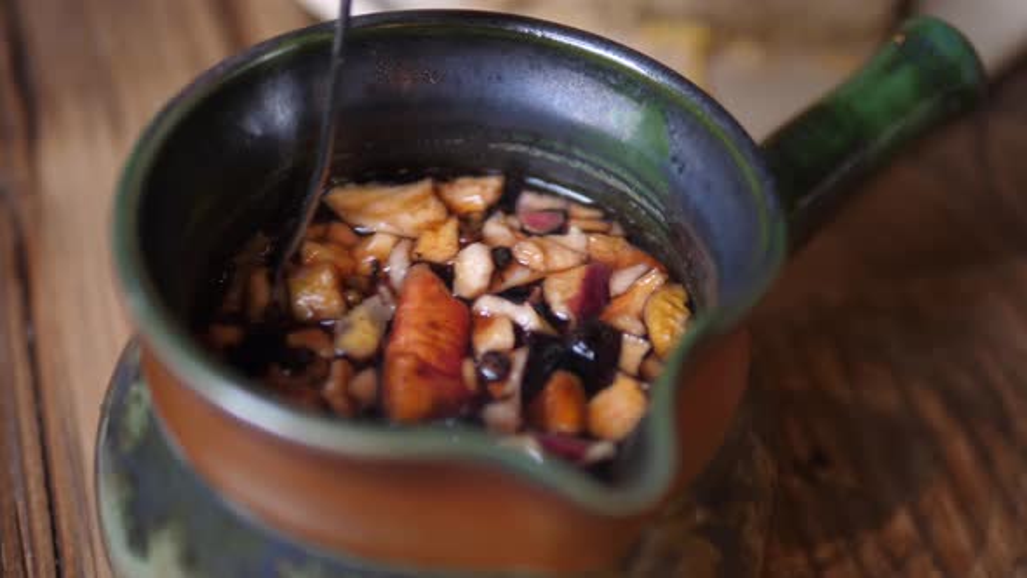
The width of the dried fruit piece at (x=425, y=352) is 1.4 cm.
Of the pot rim and the raisin at (x=594, y=354), the camera is farther from the raisin.
The real-world length of the pot rim comes to approximately 10.3 cm.
